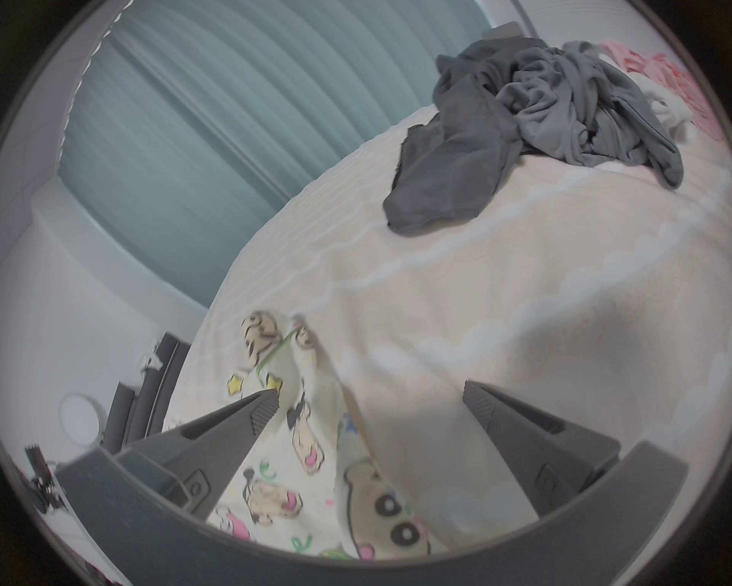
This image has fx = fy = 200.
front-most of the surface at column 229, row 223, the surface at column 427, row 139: the surface at column 427, row 139
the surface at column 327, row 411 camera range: 100 mm
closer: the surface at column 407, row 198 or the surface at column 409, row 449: the surface at column 409, row 449
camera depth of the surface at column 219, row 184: 1004 mm
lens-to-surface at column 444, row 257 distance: 128 mm
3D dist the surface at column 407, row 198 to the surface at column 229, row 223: 1546 mm
